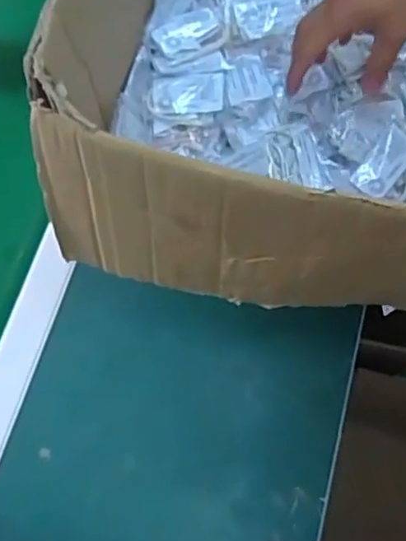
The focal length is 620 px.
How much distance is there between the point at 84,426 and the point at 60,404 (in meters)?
0.031

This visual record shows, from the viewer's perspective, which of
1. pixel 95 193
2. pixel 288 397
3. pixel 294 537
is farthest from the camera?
pixel 288 397

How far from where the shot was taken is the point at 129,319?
63.2cm

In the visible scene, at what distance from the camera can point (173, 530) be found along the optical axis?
57.1cm

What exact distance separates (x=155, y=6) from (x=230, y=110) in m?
0.136

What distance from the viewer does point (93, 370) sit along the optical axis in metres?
0.623

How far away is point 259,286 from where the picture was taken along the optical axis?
0.481 metres

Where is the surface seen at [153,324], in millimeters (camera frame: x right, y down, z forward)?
(-49, 53, 635)

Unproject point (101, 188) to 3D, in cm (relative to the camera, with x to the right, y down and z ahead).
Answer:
(-7.0, -5.8, 43.2)

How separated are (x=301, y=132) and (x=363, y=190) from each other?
3.17 inches

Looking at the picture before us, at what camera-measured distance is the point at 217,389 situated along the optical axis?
24.67 inches

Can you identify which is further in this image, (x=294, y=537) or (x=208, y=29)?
(x=208, y=29)

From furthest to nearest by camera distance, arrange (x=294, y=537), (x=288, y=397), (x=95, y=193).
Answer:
(x=288, y=397)
(x=294, y=537)
(x=95, y=193)

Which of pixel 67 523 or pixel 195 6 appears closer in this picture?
pixel 67 523

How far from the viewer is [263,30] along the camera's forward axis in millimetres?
631

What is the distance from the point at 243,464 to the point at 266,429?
0.039m

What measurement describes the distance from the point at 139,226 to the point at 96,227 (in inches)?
1.46

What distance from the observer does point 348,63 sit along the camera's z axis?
62.4 centimetres

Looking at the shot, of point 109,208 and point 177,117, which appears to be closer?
point 109,208

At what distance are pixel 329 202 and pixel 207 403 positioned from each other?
320mm

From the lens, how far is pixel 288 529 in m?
0.565

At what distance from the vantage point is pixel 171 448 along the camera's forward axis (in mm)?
607

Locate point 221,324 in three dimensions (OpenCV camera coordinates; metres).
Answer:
(0.021, 0.054, 0.641)
